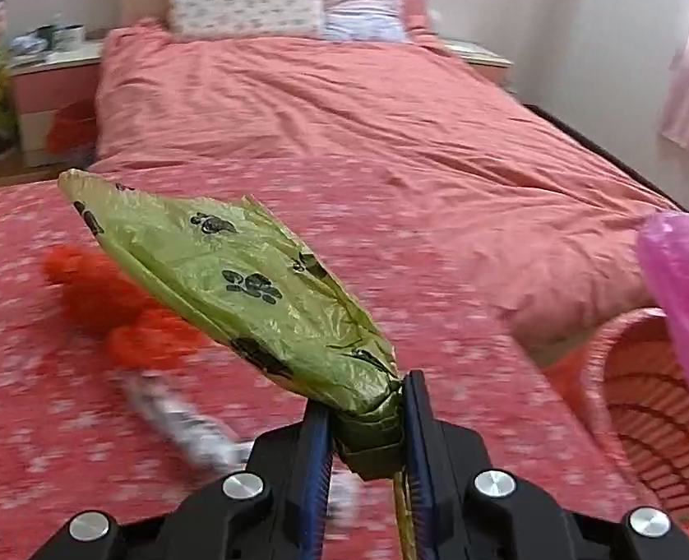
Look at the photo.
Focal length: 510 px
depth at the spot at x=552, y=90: 2988mm
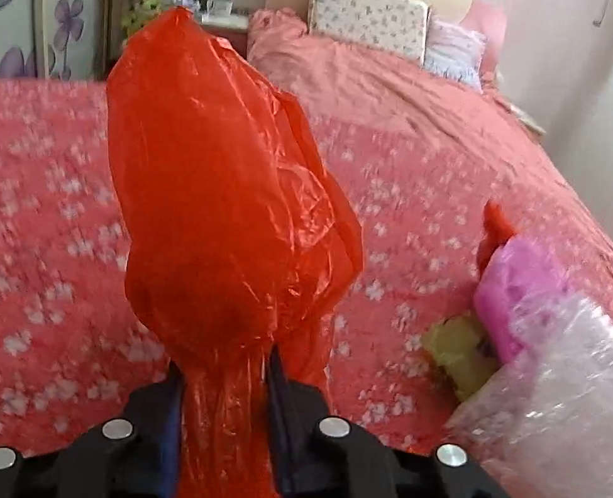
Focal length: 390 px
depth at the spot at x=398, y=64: 1787mm
